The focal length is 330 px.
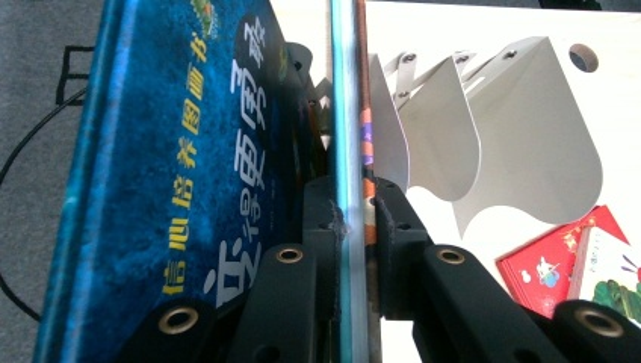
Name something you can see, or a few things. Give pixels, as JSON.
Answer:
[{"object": "metal book rack", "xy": [484, 142]}]

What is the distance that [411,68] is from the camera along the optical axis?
0.25m

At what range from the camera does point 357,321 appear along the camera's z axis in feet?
0.26

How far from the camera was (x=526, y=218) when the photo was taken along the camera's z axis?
0.39 metres

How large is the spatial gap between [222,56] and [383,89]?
13.7 centimetres

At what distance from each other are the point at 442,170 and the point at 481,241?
15.6cm

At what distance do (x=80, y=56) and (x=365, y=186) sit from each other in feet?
4.05

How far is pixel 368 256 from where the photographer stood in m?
0.09

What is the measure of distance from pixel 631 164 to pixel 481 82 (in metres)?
0.33

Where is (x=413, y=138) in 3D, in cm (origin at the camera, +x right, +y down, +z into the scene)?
(8.5, -4.0, 30.0)

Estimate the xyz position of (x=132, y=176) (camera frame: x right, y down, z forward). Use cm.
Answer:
(-3.9, -0.1, 6.8)

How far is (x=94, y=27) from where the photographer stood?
102.6 cm

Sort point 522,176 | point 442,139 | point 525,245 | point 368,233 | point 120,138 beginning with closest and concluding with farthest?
point 120,138 < point 368,233 < point 442,139 < point 522,176 < point 525,245

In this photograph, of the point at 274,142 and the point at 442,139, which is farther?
the point at 442,139

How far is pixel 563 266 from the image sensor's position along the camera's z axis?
14.60 inches

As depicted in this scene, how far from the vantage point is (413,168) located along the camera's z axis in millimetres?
309

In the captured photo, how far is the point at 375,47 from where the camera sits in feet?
1.37

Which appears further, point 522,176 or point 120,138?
point 522,176
